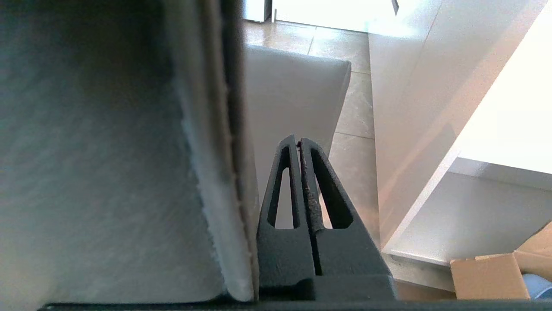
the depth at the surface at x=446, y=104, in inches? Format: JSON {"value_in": 18.4}
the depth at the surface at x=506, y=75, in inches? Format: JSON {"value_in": 13.3}
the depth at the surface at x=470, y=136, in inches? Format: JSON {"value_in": 16.1}
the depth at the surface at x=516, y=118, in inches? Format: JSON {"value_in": 15.2}
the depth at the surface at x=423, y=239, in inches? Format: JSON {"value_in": 27.5}
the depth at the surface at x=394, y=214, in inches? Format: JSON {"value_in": 25.4}
